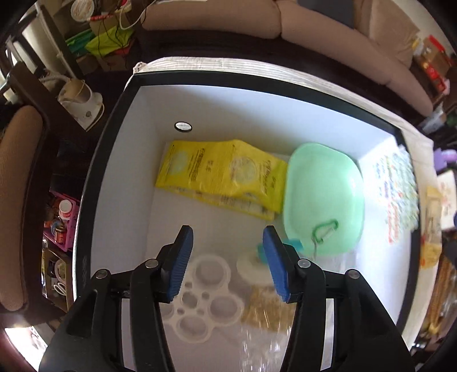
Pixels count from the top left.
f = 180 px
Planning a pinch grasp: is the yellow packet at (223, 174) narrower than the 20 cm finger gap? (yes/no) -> Yes.
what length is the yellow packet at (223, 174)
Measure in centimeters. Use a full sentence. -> Judging from the image, the yellow packet at (223, 174) is about 16.8 cm long.
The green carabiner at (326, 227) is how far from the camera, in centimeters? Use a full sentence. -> The depth of the green carabiner at (326, 227) is 21.3 cm.
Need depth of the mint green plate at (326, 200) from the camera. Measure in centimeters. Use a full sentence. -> The mint green plate at (326, 200) is at a depth of 22.4 cm.
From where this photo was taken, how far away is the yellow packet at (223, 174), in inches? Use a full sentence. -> The distance between the lens and the yellow packet at (223, 174) is 8.1 in.
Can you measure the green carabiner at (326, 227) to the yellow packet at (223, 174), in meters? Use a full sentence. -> The actual distance between the green carabiner at (326, 227) and the yellow packet at (223, 174) is close to 0.160 m.
